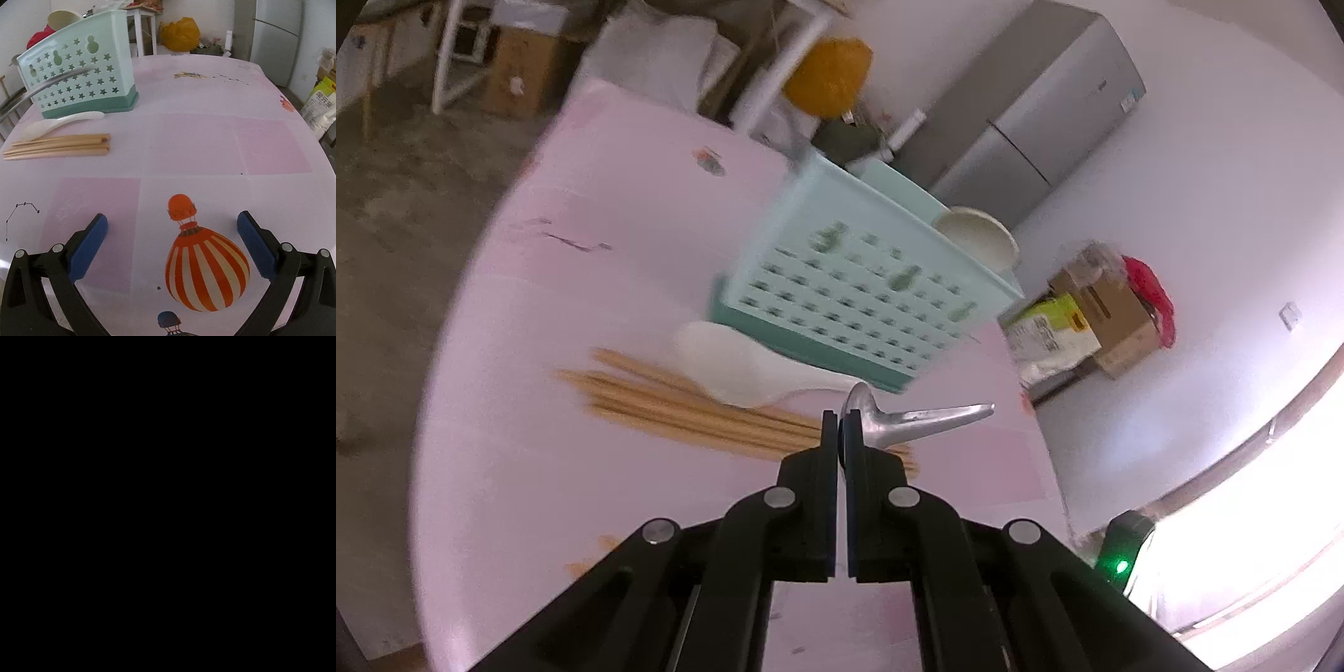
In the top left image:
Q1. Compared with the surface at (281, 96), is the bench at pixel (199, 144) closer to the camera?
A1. yes

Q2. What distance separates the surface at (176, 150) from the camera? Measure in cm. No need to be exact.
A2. 15 cm

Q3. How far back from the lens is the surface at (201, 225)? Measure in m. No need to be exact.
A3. 0.11 m

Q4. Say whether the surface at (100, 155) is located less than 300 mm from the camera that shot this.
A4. yes

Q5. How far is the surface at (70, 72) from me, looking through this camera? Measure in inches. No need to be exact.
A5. 6 in

